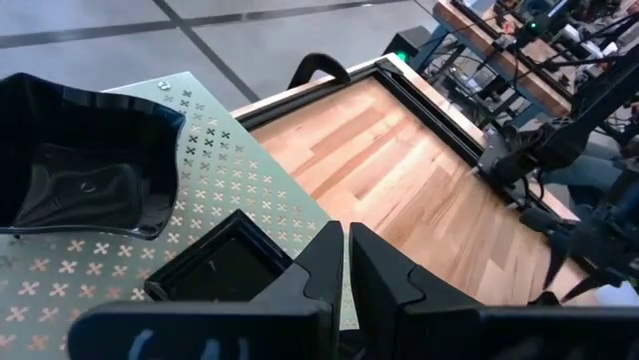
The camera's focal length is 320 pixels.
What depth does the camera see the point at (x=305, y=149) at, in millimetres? Around 506 millimetres
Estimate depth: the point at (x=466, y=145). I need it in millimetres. Around 739 millimetres
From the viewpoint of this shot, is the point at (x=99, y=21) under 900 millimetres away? No
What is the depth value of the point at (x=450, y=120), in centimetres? Around 75.9 centimetres
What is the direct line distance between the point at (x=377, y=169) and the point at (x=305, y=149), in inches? Around 5.4 inches
